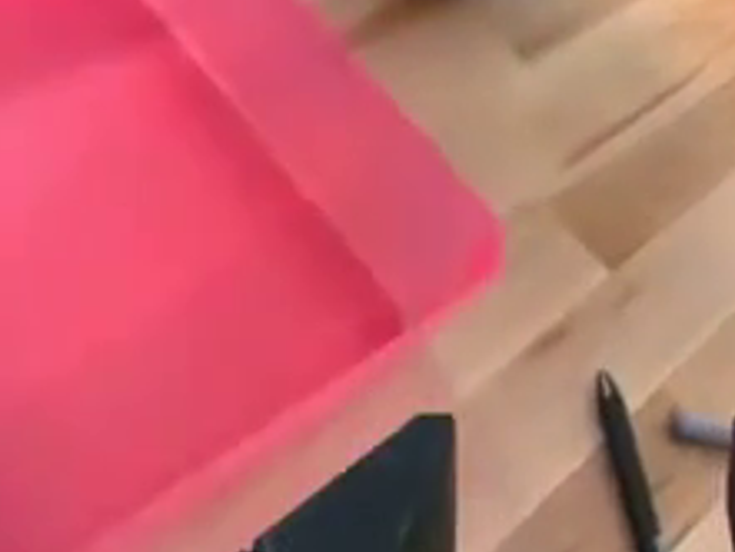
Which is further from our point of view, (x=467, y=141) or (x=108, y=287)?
(x=467, y=141)

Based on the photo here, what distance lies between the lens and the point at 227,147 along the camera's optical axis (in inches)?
15.93

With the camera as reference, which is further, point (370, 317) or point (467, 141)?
point (467, 141)

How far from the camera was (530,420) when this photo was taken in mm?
381

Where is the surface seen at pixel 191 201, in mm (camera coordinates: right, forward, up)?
(-60, 391, 26)

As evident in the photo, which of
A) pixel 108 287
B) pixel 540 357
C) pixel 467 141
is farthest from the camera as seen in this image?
pixel 467 141

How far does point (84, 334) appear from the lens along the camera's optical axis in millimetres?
359

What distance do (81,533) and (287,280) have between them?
108 millimetres

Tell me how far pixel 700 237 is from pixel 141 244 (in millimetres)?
223

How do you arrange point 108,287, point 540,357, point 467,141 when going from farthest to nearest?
point 467,141 > point 540,357 > point 108,287

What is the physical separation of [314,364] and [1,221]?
11.2cm

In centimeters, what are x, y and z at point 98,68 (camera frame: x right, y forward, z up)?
(-9.6, 40.7, 7.5)

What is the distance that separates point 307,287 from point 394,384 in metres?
0.046

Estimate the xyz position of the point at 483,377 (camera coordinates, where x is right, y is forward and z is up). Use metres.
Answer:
(0.042, 0.385, -0.036)

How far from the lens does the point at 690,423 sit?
390mm

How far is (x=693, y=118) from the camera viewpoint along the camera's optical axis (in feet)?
1.543

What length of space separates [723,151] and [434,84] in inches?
5.27

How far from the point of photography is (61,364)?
0.353m

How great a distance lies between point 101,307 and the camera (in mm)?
365

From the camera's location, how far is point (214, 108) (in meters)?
0.411

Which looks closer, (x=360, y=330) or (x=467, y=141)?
(x=360, y=330)

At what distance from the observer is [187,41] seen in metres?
0.421

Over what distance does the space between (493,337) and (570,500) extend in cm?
6.5
